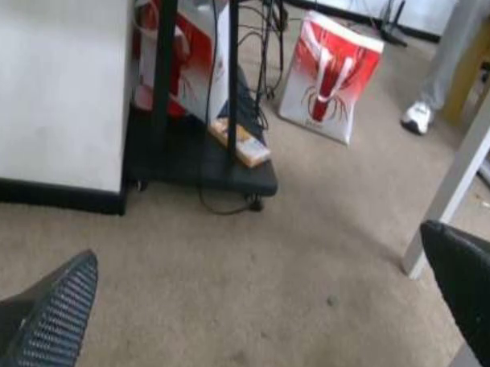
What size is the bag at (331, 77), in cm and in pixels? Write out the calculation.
Physical size ≈ 26.9 cm
Edges: (291, 63), (362, 89)
Size in pixels = √((362 − 291)² + (89 − 63)²) = 76 px
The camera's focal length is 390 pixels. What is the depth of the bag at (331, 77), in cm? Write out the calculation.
Distance from the camera = focal length × physical size ÷ size in pixels = 390 × 26.9 ÷ 76 = 138.0 cm
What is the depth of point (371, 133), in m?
1.68
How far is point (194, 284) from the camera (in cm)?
88.5
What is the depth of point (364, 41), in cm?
139.1
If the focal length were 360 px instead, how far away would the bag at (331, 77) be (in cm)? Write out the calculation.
Distance from the camera = focal length × physical size ÷ size in pixels = 360 × 26.9 ÷ 76 = 127.4 cm
